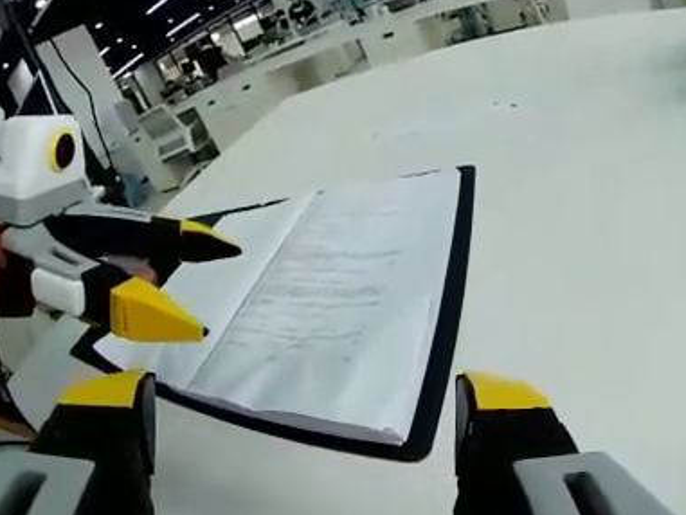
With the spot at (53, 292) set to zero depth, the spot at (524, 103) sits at 323 mm.
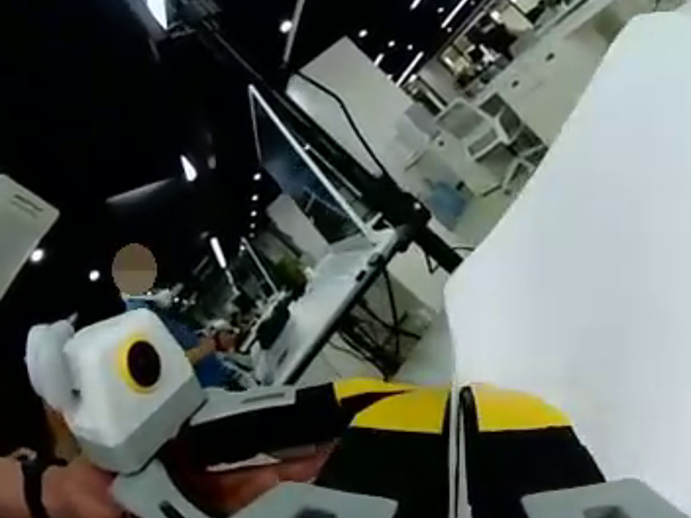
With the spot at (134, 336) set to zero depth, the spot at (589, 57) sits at 1814 mm.
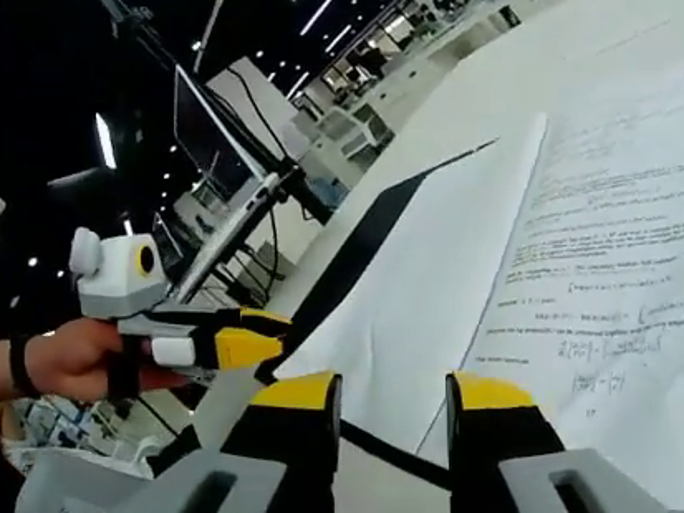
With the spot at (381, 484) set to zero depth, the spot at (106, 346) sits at 79 mm.
